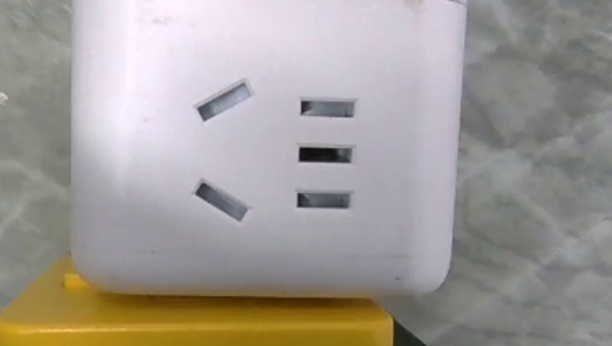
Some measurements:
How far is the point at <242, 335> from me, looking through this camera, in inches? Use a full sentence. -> The point at <242, 335> sits 3.8 in from the camera.
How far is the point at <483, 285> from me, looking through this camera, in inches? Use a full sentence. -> The point at <483, 285> sits 6.8 in from the camera.
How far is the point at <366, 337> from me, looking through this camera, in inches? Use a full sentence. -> The point at <366, 337> sits 3.9 in from the camera.
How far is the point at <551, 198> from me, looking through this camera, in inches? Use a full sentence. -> The point at <551, 198> sits 6.8 in from the camera.
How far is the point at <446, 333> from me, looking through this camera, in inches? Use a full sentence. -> The point at <446, 333> sits 6.7 in from the camera.
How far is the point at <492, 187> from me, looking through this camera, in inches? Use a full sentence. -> The point at <492, 187> sits 6.7 in from the camera.
